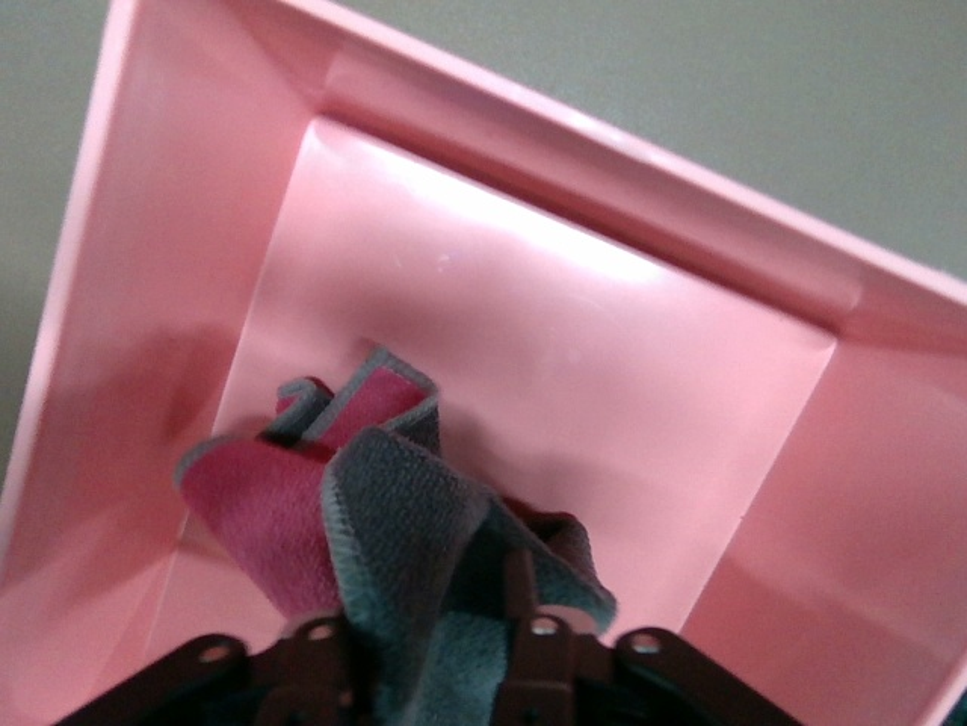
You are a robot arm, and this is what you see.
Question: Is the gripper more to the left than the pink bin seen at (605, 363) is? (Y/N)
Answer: Y

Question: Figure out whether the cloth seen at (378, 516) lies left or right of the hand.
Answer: Left

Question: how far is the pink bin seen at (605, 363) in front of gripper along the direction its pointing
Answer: 79 millimeters

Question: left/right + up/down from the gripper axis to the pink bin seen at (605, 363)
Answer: Right by 59 millimeters, then up by 52 millimeters

